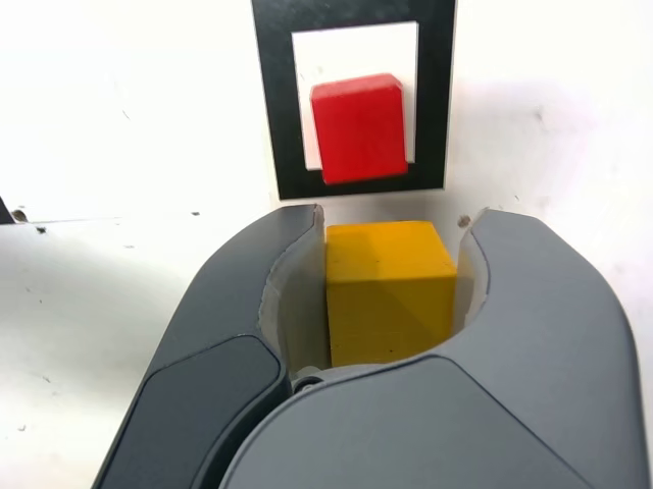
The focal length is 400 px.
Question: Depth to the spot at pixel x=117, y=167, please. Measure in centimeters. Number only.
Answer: 23.0

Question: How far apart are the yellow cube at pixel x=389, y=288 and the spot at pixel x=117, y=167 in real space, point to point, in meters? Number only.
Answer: 0.188

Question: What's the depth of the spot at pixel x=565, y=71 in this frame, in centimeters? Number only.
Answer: 20.1

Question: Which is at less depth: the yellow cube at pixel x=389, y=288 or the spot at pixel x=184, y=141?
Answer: yellow cube at pixel x=389, y=288

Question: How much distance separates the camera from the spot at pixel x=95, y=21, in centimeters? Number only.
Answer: 19.4

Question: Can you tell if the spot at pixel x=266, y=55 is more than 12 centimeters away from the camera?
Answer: yes

